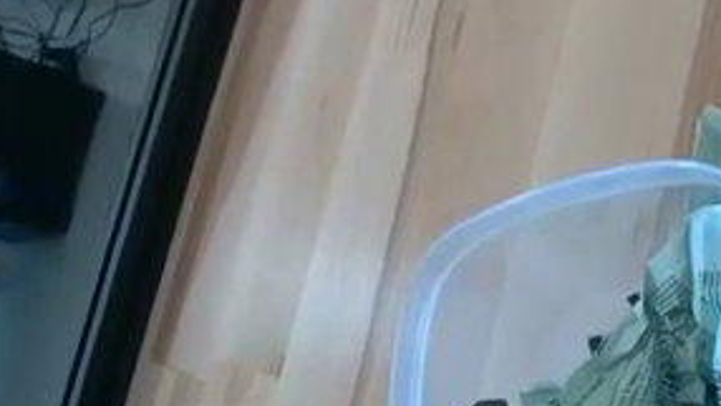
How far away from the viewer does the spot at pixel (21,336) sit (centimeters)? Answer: approx. 261.3cm
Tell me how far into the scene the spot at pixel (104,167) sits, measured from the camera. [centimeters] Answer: approx. 250.9cm
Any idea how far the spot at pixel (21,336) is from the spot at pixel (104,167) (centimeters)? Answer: approx. 58.0cm
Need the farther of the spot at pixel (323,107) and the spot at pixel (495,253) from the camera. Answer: the spot at pixel (323,107)
